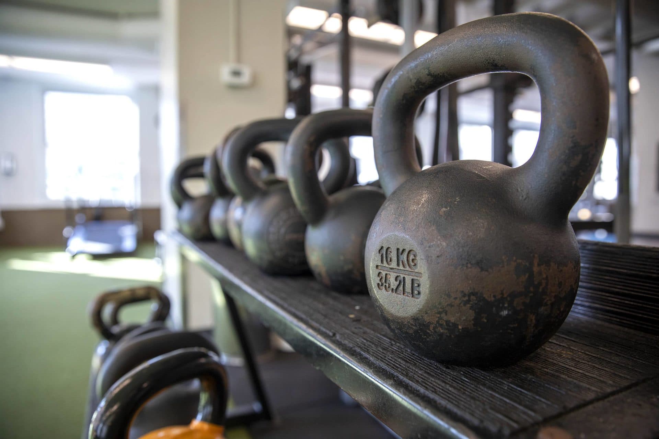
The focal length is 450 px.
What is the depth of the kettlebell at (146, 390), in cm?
114.6
